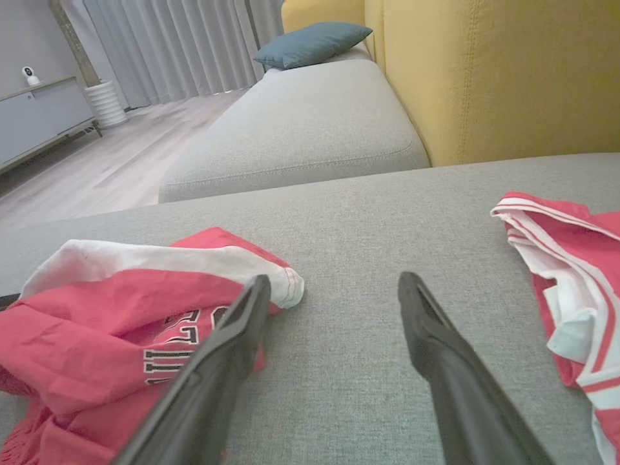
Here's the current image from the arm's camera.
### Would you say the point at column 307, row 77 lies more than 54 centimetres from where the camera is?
Yes

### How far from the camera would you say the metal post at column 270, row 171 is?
There isn't a metal post in this view.

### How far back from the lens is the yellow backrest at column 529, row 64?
Somewhere near 42.2 centimetres.

